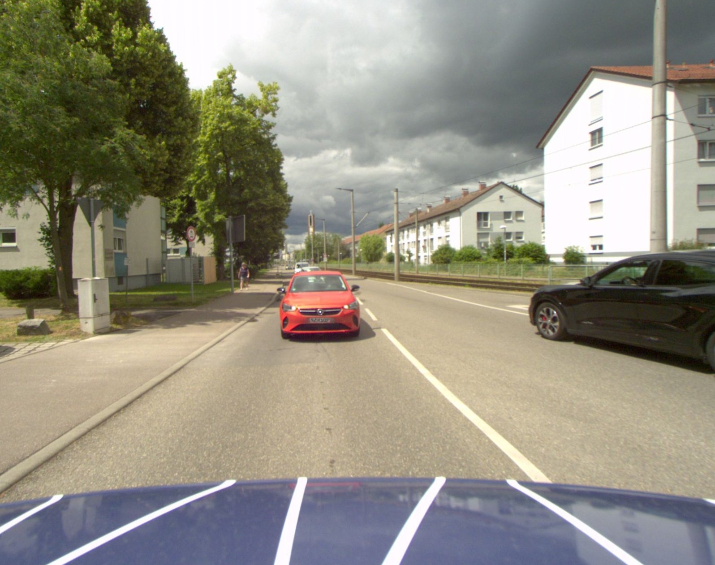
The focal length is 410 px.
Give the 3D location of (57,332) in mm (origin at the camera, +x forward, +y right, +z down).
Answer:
(8236, -6677, 1115)

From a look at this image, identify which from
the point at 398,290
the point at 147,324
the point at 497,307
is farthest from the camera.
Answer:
the point at 398,290

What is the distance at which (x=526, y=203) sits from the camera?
57565mm

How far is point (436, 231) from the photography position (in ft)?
218

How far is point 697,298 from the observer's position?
6278 mm

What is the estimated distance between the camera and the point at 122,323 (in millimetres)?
9548

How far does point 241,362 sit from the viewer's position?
7181mm

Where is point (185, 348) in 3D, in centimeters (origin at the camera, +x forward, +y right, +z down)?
(806, -360, 137)

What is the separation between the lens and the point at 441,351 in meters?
7.89

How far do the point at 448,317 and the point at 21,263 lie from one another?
20.5m

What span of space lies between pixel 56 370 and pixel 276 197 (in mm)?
26211

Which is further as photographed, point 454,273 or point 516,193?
point 516,193

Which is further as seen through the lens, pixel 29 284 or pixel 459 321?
pixel 29 284

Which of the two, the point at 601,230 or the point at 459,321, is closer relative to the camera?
the point at 459,321

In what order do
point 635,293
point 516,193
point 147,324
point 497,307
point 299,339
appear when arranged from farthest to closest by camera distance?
point 516,193, point 497,307, point 147,324, point 299,339, point 635,293

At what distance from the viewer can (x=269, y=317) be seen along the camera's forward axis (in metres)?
13.4

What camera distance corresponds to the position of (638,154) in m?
30.4

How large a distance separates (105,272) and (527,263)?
2943 cm

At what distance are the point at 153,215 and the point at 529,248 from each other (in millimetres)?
32255

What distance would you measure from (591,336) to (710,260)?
23.0m

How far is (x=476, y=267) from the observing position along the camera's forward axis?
40.5 metres

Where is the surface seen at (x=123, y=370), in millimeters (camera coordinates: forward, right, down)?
(6258, -3855, 1442)

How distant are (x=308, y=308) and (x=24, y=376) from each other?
200 inches
